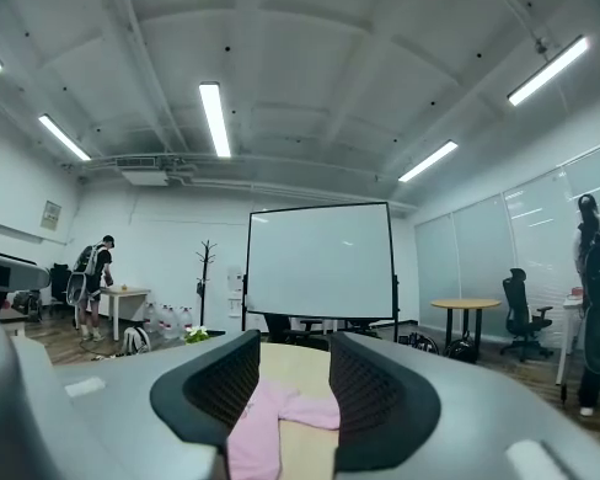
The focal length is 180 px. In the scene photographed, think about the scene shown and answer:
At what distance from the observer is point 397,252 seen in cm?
410.1

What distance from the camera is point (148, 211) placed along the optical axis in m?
3.228

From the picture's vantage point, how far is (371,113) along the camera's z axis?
8.786ft

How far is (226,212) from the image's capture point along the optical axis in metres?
3.572

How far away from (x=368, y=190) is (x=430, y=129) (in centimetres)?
193.2

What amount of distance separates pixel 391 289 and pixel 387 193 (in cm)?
369.7

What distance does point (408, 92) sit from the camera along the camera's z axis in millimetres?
2158

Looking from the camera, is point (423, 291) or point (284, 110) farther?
point (423, 291)

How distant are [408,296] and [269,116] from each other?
4.672m

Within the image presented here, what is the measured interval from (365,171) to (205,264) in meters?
3.287

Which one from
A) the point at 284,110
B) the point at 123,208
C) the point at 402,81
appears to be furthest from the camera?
the point at 123,208

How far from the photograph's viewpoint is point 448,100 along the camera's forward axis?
6.487 ft

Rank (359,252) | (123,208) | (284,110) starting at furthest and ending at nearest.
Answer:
(123,208) > (284,110) > (359,252)

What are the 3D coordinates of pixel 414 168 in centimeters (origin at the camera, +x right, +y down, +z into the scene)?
(186.3, -116.7, 264.4)

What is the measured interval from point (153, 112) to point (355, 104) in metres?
3.171

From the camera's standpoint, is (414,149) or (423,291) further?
(423,291)

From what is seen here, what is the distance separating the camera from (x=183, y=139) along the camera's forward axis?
2795 millimetres

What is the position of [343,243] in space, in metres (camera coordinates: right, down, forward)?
(0.338, 0.023, 1.421)

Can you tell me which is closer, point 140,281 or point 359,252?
point 359,252

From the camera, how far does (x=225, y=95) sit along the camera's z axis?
2263 mm

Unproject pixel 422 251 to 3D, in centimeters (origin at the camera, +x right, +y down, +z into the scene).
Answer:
(287.3, 26.9, 392.8)

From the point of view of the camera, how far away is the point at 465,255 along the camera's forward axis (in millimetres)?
2814

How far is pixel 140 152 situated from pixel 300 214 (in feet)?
12.880
